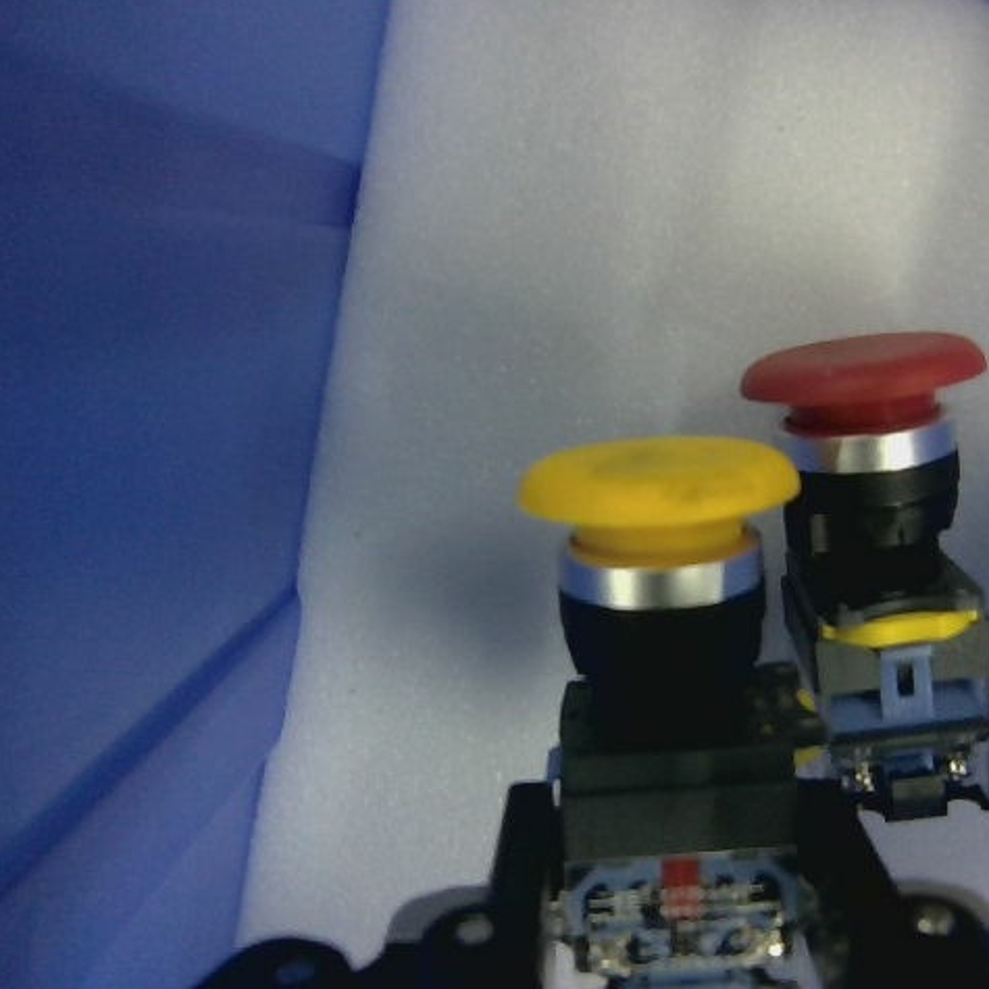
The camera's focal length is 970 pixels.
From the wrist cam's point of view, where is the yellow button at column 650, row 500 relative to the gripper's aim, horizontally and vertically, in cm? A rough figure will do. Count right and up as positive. (0, 6)
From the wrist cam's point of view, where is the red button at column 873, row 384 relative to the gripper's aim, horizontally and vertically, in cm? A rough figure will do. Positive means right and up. (3, 7)
